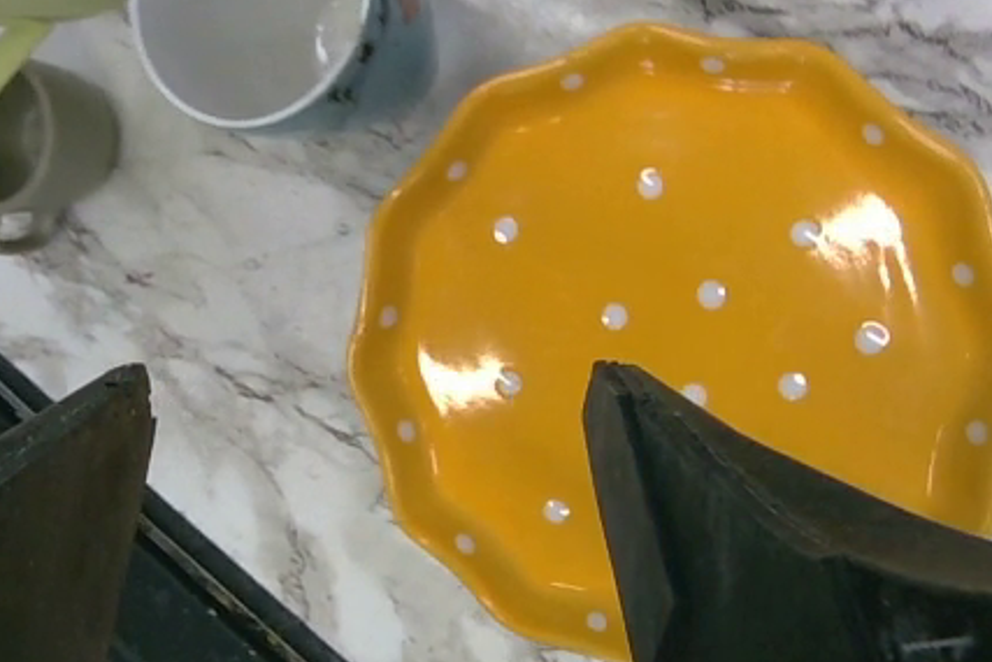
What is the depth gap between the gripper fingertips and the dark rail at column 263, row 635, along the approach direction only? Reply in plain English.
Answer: 5.2 cm more.
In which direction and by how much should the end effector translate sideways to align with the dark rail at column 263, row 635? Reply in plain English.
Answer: Probably 5.7 cm to the left.
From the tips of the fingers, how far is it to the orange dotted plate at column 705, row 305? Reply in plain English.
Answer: roughly 16.1 cm
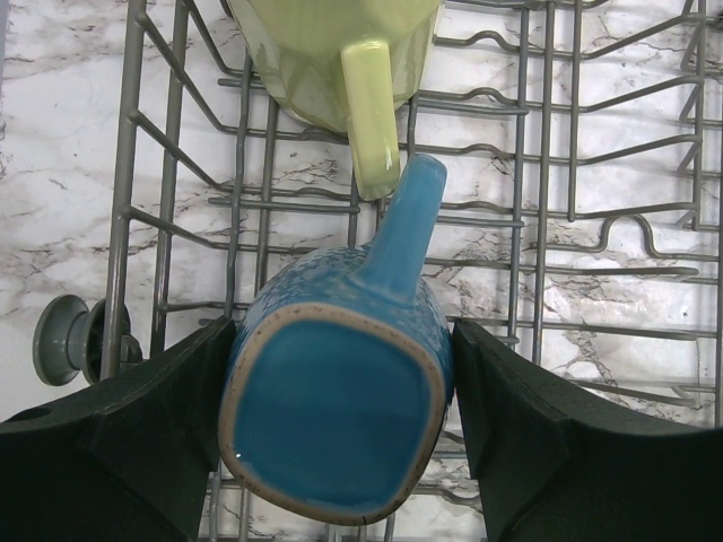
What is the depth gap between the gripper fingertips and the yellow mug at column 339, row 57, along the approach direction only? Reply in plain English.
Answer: 5.9 cm more.
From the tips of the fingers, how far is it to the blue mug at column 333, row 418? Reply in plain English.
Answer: roughly 4.6 cm
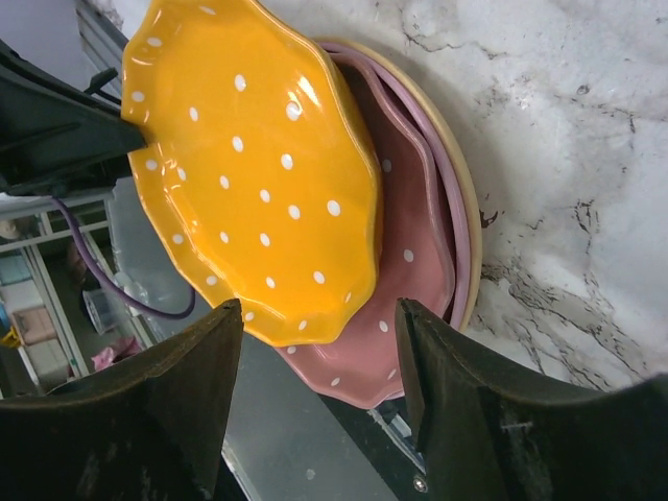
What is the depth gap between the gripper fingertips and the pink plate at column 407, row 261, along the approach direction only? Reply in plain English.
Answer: 3.9 cm more.
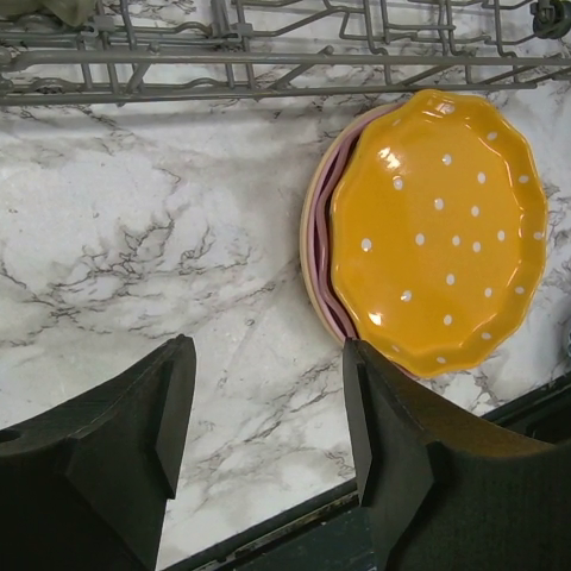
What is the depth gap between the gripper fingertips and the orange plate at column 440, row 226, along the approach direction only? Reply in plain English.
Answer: 16.9 cm more.
